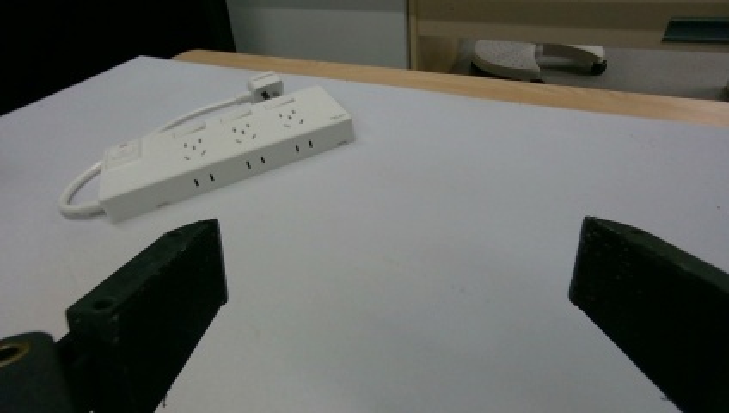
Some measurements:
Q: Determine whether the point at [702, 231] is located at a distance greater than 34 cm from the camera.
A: No
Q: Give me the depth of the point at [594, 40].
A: 122.1 cm
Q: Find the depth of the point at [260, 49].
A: 173.6 cm
